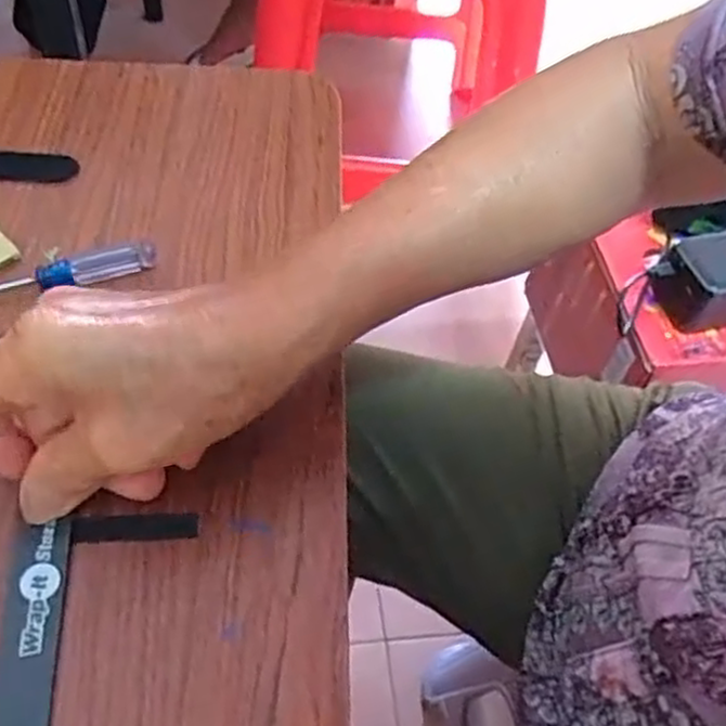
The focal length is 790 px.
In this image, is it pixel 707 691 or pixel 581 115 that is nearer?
pixel 707 691

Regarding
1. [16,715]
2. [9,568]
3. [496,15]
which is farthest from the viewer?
[496,15]

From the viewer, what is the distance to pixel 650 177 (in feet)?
1.08

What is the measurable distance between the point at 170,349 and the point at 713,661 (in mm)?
198

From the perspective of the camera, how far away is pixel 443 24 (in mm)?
1242

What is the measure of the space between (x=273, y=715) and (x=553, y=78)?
10.46 inches

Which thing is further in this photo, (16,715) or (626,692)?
(626,692)

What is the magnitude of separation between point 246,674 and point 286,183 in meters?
0.24

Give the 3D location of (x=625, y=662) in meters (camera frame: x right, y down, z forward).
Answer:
(0.101, 0.115, 0.315)

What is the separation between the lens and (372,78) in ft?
4.24

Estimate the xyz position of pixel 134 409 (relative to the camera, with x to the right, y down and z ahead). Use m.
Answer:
(-0.071, 0.014, 0.242)

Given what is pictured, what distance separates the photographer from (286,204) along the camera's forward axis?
0.39m

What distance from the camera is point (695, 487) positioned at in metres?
0.33

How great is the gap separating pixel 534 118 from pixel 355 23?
1052 mm

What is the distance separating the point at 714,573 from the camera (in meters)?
0.28

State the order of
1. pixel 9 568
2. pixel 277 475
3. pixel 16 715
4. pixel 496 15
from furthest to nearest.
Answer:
pixel 496 15, pixel 277 475, pixel 9 568, pixel 16 715

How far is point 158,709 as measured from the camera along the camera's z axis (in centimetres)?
25.1

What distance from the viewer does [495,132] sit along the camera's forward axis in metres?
0.31

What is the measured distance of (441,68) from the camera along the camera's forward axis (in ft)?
4.26

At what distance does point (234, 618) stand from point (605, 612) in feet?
0.53

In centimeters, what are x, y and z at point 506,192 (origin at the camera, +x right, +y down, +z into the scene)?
(5.4, -6.5, 29.8)

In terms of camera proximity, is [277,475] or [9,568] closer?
[9,568]

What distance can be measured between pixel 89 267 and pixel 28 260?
34 mm
